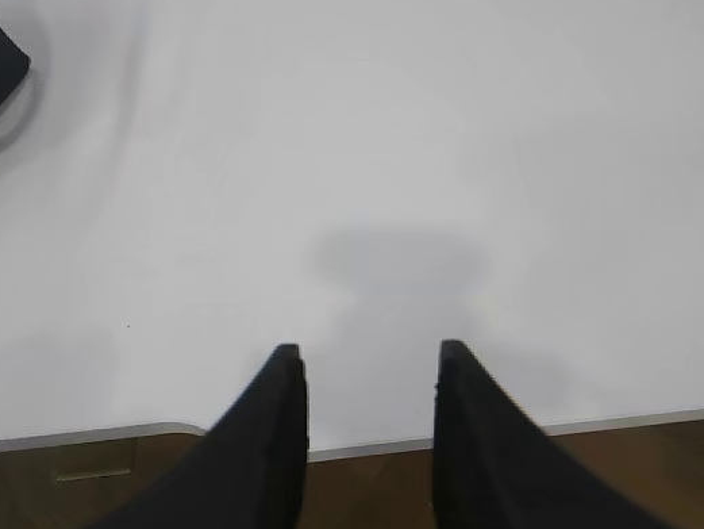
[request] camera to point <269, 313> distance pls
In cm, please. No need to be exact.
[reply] Around 39 cm.
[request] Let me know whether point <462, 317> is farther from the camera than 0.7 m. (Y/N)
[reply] N
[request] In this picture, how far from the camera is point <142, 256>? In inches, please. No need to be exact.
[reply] 17 in.
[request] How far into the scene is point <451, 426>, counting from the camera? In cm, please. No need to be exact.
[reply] 10 cm from the camera.
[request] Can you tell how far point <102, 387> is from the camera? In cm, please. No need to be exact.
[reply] 37 cm or so.
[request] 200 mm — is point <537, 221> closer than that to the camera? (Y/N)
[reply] N
